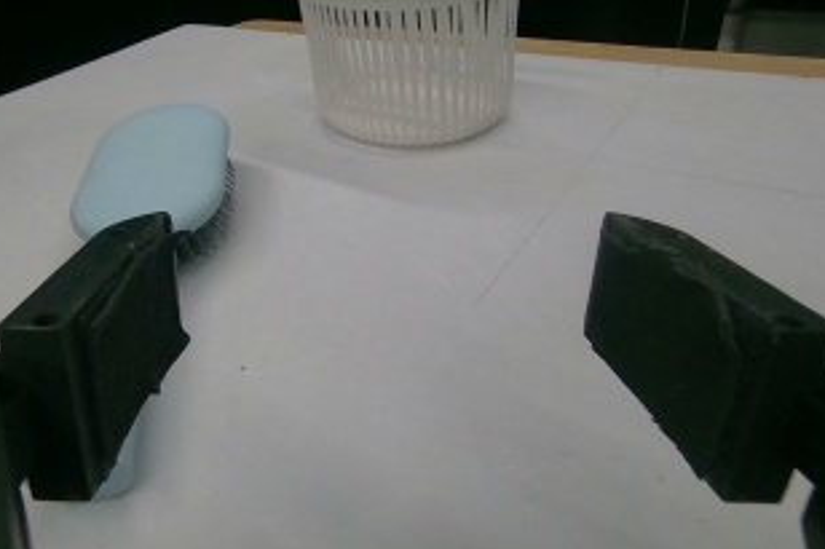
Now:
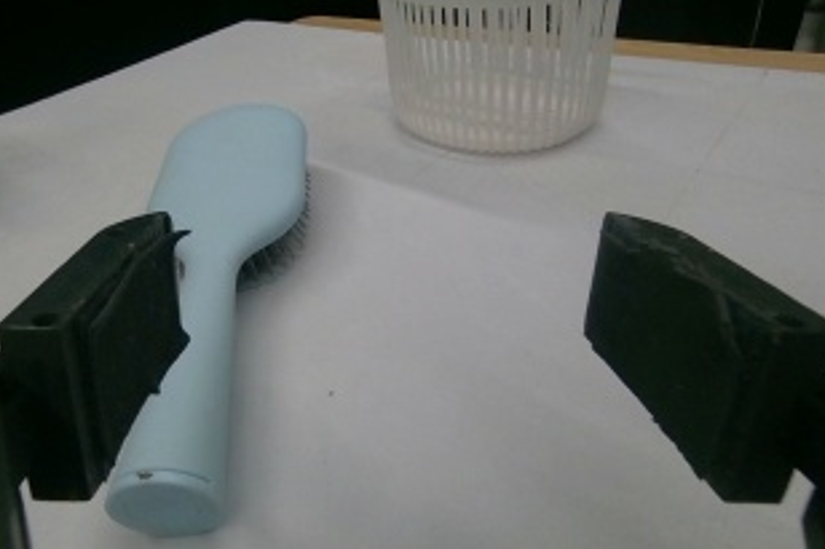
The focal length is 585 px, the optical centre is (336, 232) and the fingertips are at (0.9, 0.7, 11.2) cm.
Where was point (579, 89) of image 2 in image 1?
[485, 85]
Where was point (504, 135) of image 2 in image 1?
[419, 129]
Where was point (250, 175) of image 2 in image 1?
[171, 171]
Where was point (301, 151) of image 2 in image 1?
[223, 147]
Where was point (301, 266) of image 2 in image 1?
[223, 256]
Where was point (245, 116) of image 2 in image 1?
[169, 115]
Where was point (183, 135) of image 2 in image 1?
[109, 135]
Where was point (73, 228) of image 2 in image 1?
[5, 229]
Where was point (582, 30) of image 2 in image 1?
[487, 30]
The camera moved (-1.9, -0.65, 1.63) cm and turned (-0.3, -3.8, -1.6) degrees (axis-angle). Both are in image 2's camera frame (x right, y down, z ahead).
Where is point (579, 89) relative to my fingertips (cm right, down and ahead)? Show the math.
In image 1: (485, 85)
Lens distortion: small
Corrected for the turn = (485, 85) rotated by (0.3, 3.8, 1.6) degrees = (532, 84)
Parallax in x = 532 - 579 = -47 px
Pixels from centre = 532 - 336 = 196 px
Depth = (focal length · move right - pixels from centre · move ahead) / parallax = (585 · (-1.9) - 196 · 1.63) / (-47) = (-1111.5 - 319.48) / (-47) = -1430.98 / (-47) = 30.4 cm
Right of the camera = (x - centre x) · depth / focal length = (579 - 336) · 30.4 / 585 = 12.6 cm
Down from the camera = (y - centre y) · depth / focal length = (89 - 232) · 30.4 / 585 = -7.4 cm
From the fingertips = (right, down, depth) - fingertips = (12.6, -7.4, 30.4) - (0.9, 0.7, 11.2) = (11.7, -8.1, 19.2) cm
Between the fingers? no
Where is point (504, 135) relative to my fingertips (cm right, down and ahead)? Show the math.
In image 1: (419, 129)
Lens distortion: small
Corrected for the turn = (419, 129) rotated by (0.3, 3.8, 1.6) degrees = (462, 128)
Parallax in x = 462 - 504 = -42 px
Pixels from centre = 462 - 336 = 126 px
Depth = (focal length · move right - pixels from centre · move ahead) / parallax = (585 · (-1.9) - 126 · 1.63) / (-42) = (-1111.5 - 205.38) / (-42) = -1316.88 / (-42) = 31.4 cm
Right of the camera = (x - centre x) · depth / focal length = (504 - 336) · 31.4 / 585 = 9.0 cm
Down from the camera = (y - centre y) · depth / focal length = (135 - 232) · 31.4 / 585 = -5.2 cm
From the fingertips = (right, down, depth) - fingertips = (9.0, -5.2, 31.4) - (0.9, 0.7, 11.2) = (8.1, -5.9, 20.2) cm
Between the fingers? no
